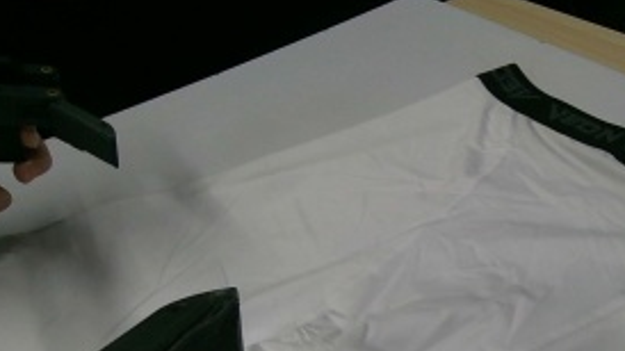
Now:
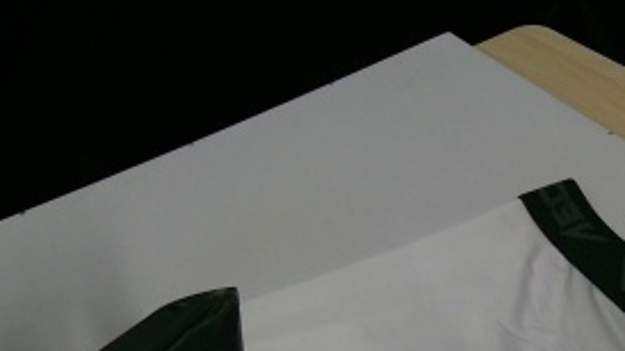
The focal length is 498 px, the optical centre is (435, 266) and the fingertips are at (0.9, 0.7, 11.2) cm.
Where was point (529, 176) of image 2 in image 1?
[483, 66]
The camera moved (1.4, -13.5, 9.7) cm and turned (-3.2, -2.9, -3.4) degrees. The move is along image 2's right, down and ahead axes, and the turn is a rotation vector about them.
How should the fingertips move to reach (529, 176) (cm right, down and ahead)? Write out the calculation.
In image 1: (483, 66)
Lens distortion: small
Without the rotation = (483, 66) rotated by (3.2, 2.9, 3.4) degrees = (523, 36)
Parallax in y = 36 - 176 = -140 px
Pixels from centre = 36 - 266 = -230 px
Depth = (focal length × move down - pixels from centre × move ahead) / parallax = (498 × (-13.5) - (-230) × 9.7) / (-140) = (-6723 - (-2231)) / (-140) = -4492 / (-140) = 32.1 cm
Right of the camera = (x - centre x) × depth / focal length = (529 - 435) × 32.1 / 498 = 6.1 cm
Down from the camera = (y - centre y) × depth / focal length = (176 - 266) × 32.1 / 498 = -5.8 cm
Offset = (right, down, depth) - fingertips = (6.1, -5.8, 32.1) - (0.9, 0.7, 11.2) = (5.2, -6.5, 20.9) cm
Between the fingers? no
